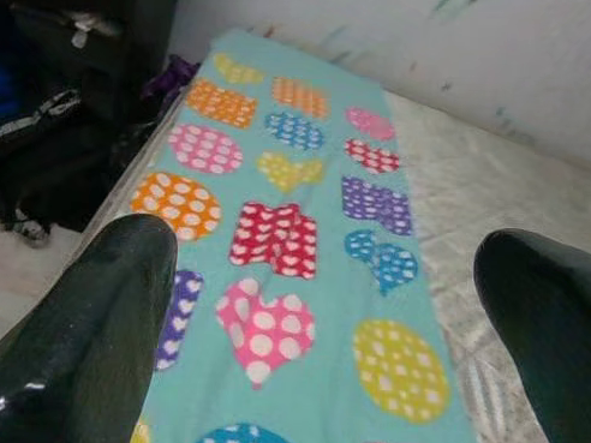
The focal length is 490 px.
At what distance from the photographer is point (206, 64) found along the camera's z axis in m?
1.038

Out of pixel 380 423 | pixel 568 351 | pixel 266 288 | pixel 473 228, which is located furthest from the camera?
pixel 473 228

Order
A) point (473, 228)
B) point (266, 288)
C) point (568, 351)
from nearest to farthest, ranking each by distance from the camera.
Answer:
point (568, 351) → point (266, 288) → point (473, 228)

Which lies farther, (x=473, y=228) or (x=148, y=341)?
(x=473, y=228)

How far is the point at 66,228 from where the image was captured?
1.112 metres

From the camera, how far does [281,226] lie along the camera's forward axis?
2.306 ft

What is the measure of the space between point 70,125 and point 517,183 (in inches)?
42.15

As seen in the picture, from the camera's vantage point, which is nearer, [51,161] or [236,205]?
[236,205]

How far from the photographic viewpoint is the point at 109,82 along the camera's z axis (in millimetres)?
1088

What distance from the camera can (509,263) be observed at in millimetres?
92

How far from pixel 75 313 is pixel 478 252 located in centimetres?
8.0

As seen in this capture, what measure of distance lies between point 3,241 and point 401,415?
2.922 feet

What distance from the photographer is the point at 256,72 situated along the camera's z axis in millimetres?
1114

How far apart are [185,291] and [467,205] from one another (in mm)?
668

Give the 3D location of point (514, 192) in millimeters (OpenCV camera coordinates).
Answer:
(526, -69, 1164)

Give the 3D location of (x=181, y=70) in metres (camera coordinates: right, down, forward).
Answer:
(-0.298, -0.398, 1.278)

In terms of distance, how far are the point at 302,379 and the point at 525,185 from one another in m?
0.943

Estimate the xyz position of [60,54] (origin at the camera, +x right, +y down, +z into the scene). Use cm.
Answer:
(-52.1, -37.1, 107.6)

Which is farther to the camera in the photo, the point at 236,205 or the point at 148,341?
the point at 236,205

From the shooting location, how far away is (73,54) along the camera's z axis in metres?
1.068

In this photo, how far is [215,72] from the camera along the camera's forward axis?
1.026 m

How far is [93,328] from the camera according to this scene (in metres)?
0.064

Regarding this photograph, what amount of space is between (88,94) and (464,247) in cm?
84.5
